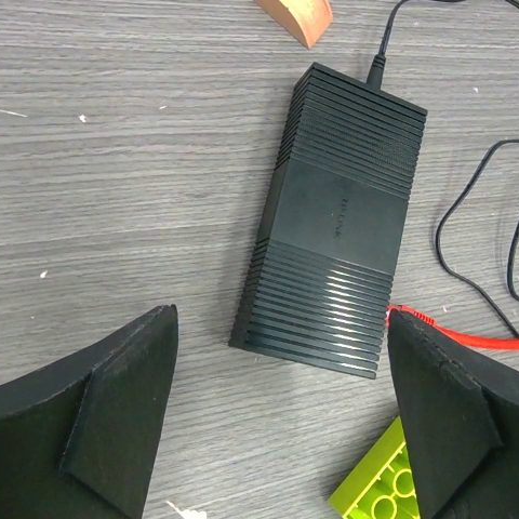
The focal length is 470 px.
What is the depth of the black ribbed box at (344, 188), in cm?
22.6
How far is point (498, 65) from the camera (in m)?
0.292
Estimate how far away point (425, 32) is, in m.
0.276
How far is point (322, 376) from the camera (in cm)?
23.5
